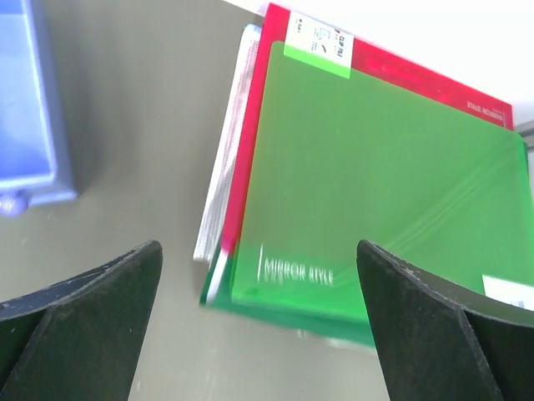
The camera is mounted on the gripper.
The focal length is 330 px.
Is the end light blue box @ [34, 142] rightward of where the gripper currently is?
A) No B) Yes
A
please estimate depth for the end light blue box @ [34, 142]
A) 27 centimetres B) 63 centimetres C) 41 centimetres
A
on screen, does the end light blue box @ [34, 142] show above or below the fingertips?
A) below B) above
B
